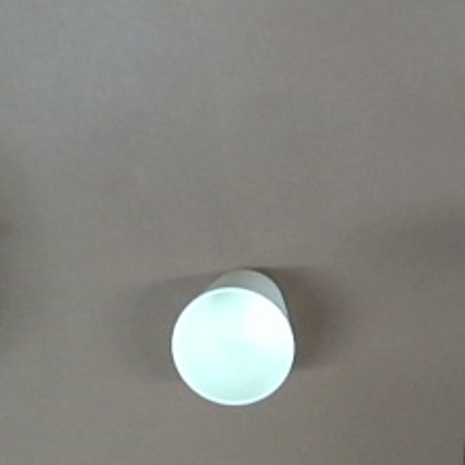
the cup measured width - 8.1 centimeters
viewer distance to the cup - 49.9 centimeters
